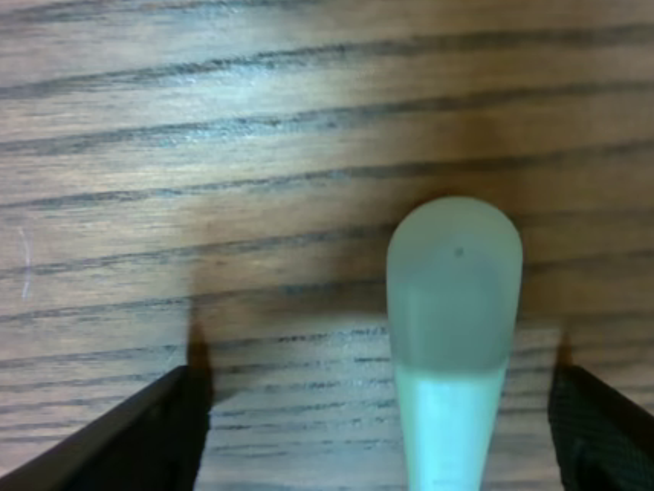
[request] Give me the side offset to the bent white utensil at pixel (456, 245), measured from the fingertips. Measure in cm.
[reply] right by 1.3 cm
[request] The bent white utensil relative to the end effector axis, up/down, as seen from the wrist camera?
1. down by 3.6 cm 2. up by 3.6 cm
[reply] 2.
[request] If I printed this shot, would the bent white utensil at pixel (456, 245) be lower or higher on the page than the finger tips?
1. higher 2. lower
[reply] 1.
